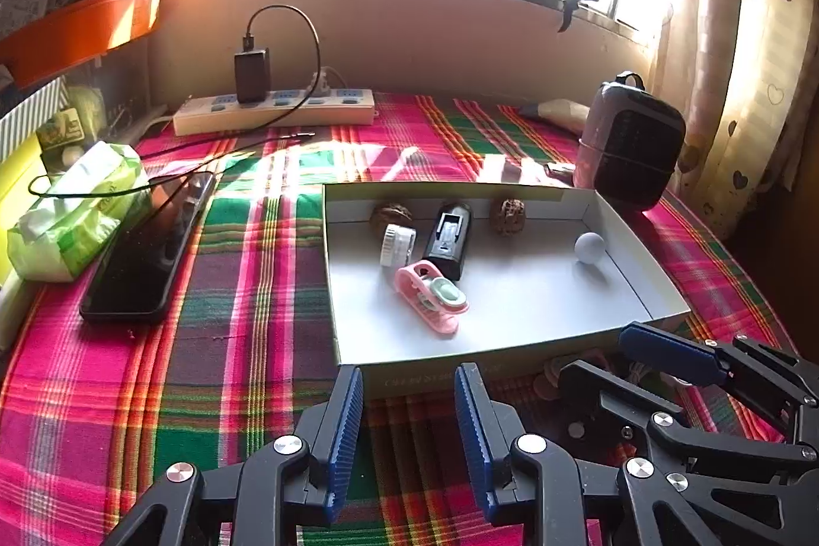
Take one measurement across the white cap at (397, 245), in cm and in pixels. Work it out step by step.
Physical span ≈ 2.8 cm
Edge pixels: (392, 270), (402, 226)
Span in pixels = √((402 - 392)² + (270 - 226)²) = 45 px
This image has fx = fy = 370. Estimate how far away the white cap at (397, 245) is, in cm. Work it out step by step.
Depth = focal length · physical span / span in pixels = 370 · 2.8 / 45 = 23.0 cm
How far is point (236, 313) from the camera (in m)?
0.203
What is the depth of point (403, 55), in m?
0.501
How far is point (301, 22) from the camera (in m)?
0.435
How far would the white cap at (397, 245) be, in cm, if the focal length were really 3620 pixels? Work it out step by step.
Depth = focal length · physical span / span in pixels = 3620 · 2.8 / 45 = 225.2 cm
